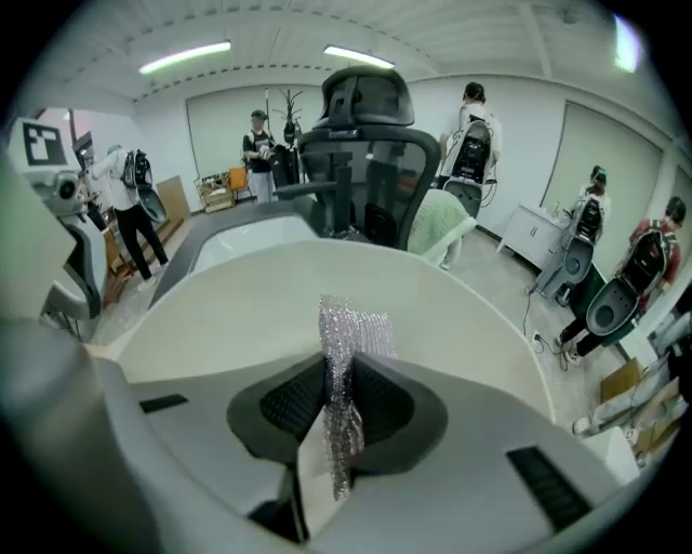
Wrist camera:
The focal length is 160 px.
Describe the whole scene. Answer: A gripper in the foreground is over a pale, rounded surface, with a shiny silvery strip of material between its dark fingertips. Behind it is a black mesh office chair in a white-walled room with bright ceiling lights. Several people stand around the room, some wearing backpack-like gear.
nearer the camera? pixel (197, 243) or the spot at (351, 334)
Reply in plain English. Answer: Of the two, pixel (197, 243) and the spot at (351, 334), the one nearest the camera is the spot at (351, 334).
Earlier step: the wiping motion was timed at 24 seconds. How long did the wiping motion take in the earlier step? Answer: 24 seconds
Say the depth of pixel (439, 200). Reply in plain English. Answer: Pixel (439, 200) lies at roughly 62.5 centimetres from the camera.
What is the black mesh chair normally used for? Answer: It is normally used for sitting on, often at a desk.
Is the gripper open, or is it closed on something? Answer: Closed on something
